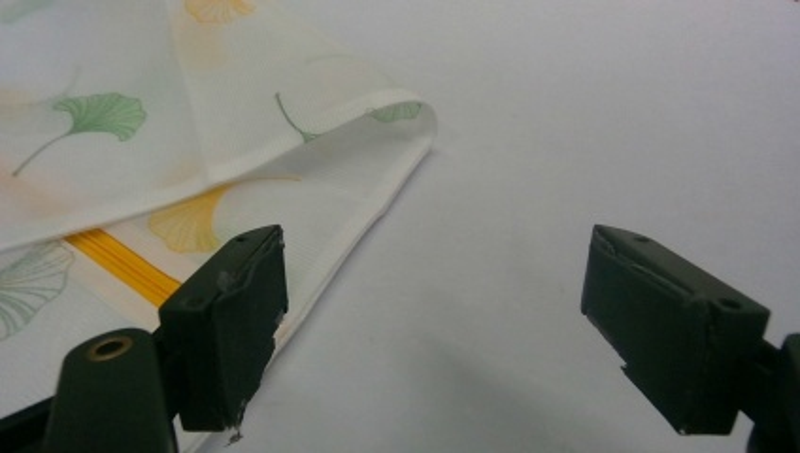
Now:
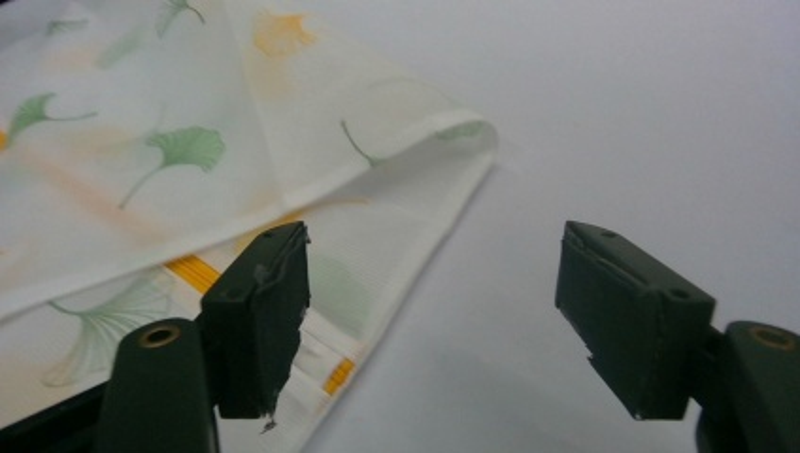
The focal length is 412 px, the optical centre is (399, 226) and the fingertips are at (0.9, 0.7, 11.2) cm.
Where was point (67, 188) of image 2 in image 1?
out of view
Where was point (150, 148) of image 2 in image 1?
[57, 112]
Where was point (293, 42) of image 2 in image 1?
[228, 11]
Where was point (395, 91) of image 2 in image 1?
[334, 68]
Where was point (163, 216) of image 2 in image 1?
[66, 185]
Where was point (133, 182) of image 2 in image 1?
[32, 148]
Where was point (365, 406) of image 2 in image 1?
[286, 390]
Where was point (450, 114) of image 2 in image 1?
[389, 93]
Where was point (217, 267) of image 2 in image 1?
[128, 242]
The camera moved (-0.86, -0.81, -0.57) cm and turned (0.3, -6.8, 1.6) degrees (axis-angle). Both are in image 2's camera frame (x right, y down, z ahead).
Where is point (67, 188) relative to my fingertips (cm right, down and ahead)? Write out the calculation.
In image 1: out of view, so can't triangulate
Estimated depth ~ 22.2 cm
Right of the camera ~ -18.1 cm
Down from the camera ~ -2.0 cm
From the fingertips = (right, down, depth) - fingertips = (-18.1, -2.0, 22.2) - (0.9, 0.7, 11.2) = (-19.0, -2.7, 11.0) cm
Is that point where the fingertips would close? no
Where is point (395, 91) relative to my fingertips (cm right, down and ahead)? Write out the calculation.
In image 1: (334, 68)
Lens distortion: small
Corrected for the turn = (334, 68) rotated by (-0.3, 6.8, -1.6) degrees = (379, 74)
Disparity in y = 74 - 91 = -17 px
Pixels from centre = 74 - 226 = -152 px
Depth = (focal length * move down - pixels from centre * move ahead) / disparity = (412 * (-0.81) - (-152) * (-0.57)) / (-17) = (-333.72 - 86.64) / (-17) = -420.36 / (-17) = 24.7 cm
Right of the camera = (x - centre x) * depth / focal length = (395 - 399) * 24.7 / 412 = -0.2 cm
Down from the camera = (y - centre y) * depth / focal length = (91 - 226) * 24.7 / 412 = -8.1 cm
From the fingertips = (right, down, depth) - fingertips = (-0.2, -8.1, 24.7) - (0.9, 0.7, 11.2) = (-1.1, -8.8, 13.5) cm
Is that point where the fingertips would close? no
